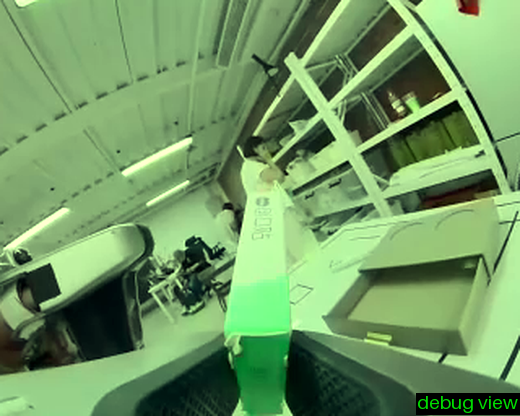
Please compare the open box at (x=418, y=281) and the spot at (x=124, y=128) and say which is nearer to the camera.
open box at (x=418, y=281)
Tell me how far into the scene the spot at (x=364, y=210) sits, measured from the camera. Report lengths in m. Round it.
2.4
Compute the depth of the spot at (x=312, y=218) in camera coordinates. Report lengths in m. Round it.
2.9
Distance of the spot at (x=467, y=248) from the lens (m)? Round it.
0.3
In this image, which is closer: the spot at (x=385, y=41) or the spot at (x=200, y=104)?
spot at (x=385, y=41)
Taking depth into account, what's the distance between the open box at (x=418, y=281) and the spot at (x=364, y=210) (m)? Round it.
2.2
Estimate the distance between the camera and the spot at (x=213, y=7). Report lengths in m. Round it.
1.9
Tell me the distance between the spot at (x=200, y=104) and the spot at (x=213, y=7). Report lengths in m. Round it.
1.8
